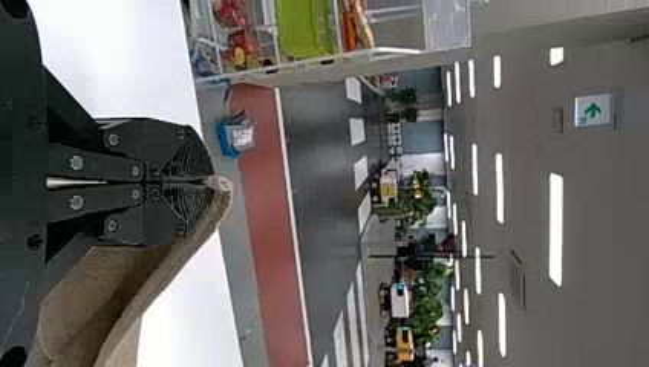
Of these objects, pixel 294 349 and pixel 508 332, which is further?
pixel 508 332

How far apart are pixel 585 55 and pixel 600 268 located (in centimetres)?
188.2

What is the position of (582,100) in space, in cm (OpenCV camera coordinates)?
(198.8, -63.3, 253.0)

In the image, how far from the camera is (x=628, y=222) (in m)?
2.470

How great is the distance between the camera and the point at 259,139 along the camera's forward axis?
2.681m

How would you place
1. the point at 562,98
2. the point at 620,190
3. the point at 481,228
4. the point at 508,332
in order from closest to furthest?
the point at 620,190
the point at 562,98
the point at 508,332
the point at 481,228

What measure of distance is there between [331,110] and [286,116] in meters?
2.038

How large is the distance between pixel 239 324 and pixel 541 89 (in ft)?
13.636

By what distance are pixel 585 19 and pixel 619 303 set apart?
230.6cm

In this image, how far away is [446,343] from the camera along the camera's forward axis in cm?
1154.1

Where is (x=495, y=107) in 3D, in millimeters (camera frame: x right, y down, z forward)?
(3205, -1399, 6195)

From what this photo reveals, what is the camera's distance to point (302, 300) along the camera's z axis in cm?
339.5

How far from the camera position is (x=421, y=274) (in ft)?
39.395

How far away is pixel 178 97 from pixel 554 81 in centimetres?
416.0

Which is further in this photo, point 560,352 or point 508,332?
point 508,332

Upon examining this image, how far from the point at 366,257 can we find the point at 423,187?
3.661 m

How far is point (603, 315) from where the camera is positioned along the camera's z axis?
2.882m

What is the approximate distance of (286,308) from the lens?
3001mm

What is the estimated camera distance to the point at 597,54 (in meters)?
2.713

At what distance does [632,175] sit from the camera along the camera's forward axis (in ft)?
7.815

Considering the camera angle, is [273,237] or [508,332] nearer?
[273,237]

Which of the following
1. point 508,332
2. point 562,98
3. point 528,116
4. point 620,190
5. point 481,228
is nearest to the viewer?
point 620,190

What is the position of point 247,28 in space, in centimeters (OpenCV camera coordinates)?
(-35.6, -70.9, 151.7)
